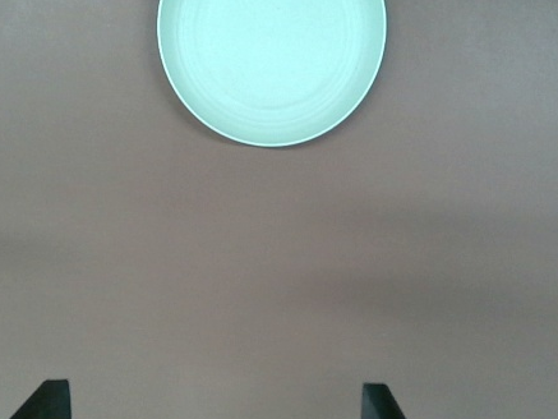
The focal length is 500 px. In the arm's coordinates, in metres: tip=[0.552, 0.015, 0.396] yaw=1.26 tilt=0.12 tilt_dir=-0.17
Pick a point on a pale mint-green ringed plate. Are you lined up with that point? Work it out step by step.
Pale mint-green ringed plate: pixel (271, 21)
Where the gripper would land: (233, 185)
Error right in the picture ≈ 0.041 m
Error up in the picture ≈ 0.170 m
Picture right, in the arm's axes = (cos(yaw), sin(yaw)) = (cos(1.26), sin(1.26)) = (0.306, 0.952)
Picture up, in the arm's axes = (-sin(yaw), cos(yaw)) = (-0.952, 0.306)
Move = error right * picture right + error up * picture up = 0.041 * (0.306, 0.952) + 0.170 * (-0.952, 0.306) = (-0.149, 0.091) m
New position = tip + move = (0.552, 0.015) + (-0.149, 0.091) = (0.403, 0.106) m
Distance to move = sqrt((-0.149)^2 + 0.091^2) = 0.175 m
Lined up (within 0.02 m)? 0.175 >= 0.02, so no
